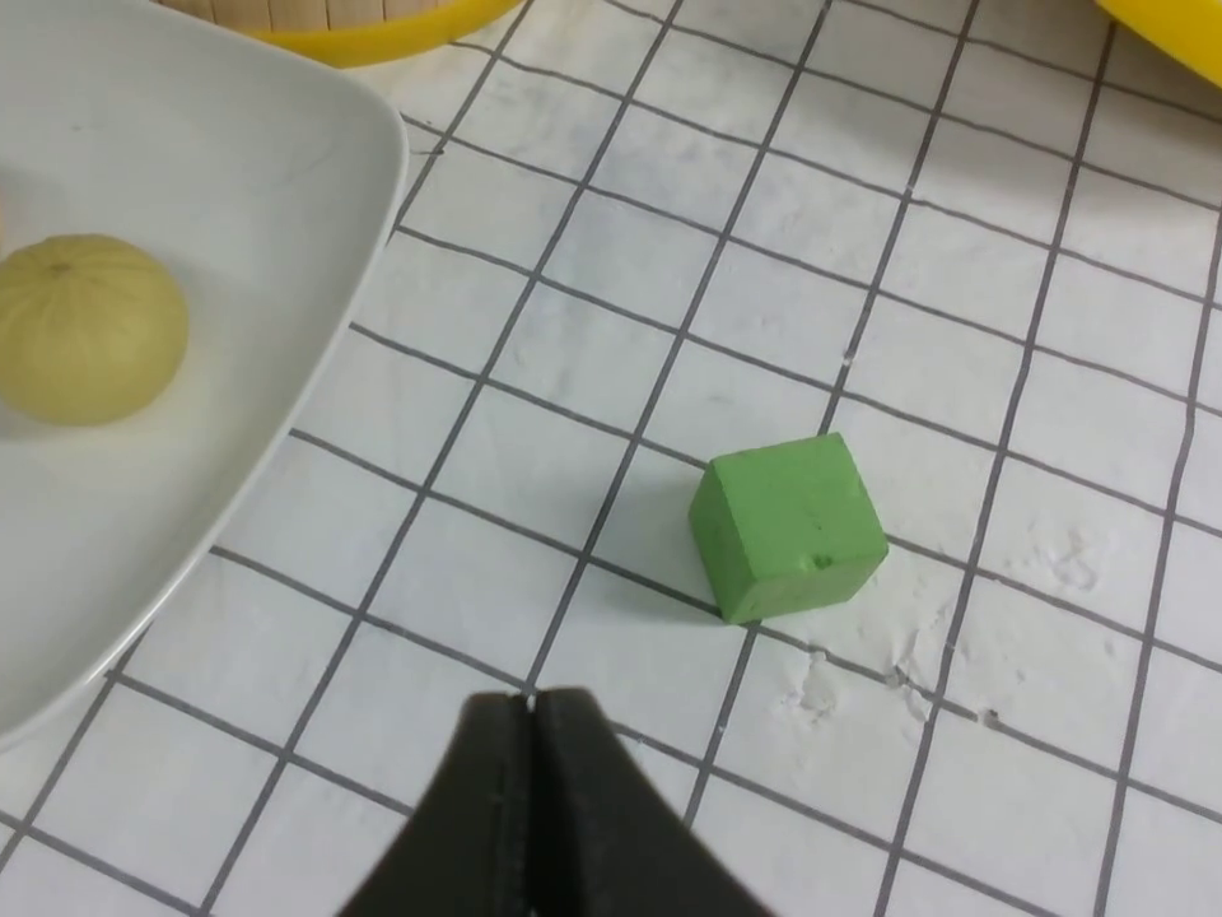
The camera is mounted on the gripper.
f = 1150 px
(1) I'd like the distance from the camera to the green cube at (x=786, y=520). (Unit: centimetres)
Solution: about 28.5 cm
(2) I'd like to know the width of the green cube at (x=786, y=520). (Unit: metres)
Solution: about 0.046 m
